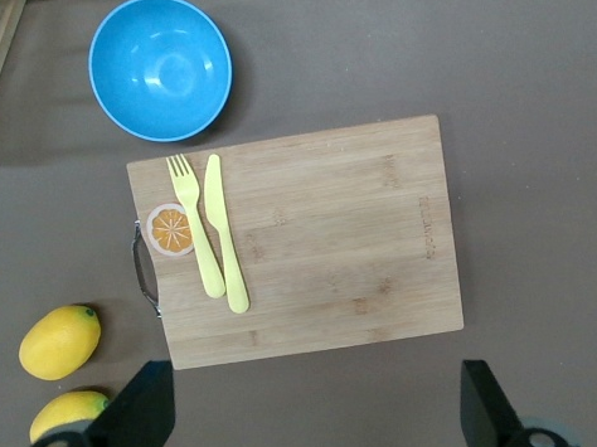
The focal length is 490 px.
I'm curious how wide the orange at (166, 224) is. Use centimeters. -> 4.5cm
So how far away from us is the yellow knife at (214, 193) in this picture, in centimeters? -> 51.1cm
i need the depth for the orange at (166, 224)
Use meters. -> 0.514m
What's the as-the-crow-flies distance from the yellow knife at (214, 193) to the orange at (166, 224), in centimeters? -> 6.2cm
